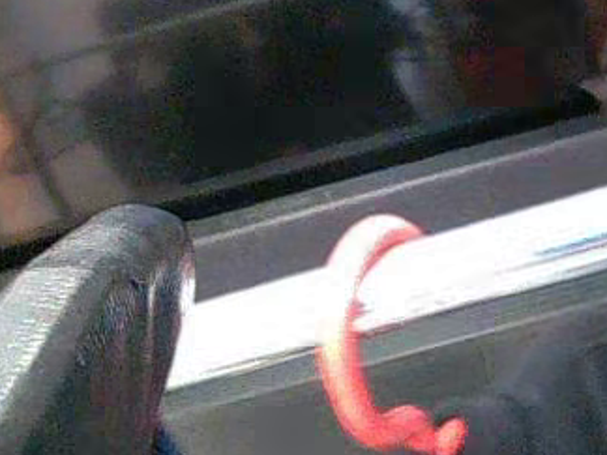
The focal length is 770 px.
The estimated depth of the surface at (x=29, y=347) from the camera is 2.7 inches.
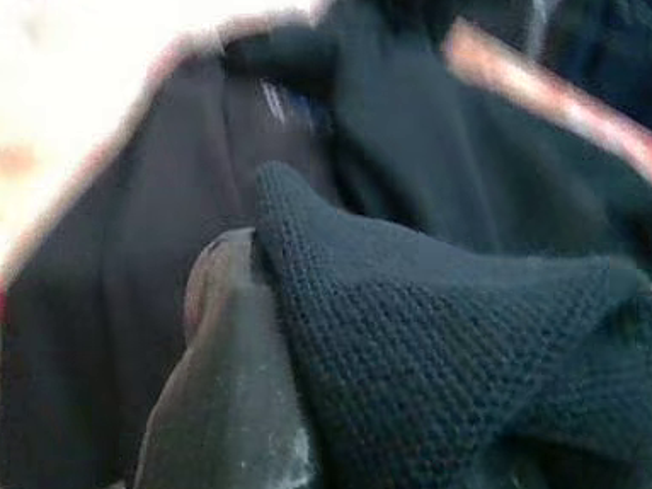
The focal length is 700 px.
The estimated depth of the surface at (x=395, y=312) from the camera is 2.4 inches.
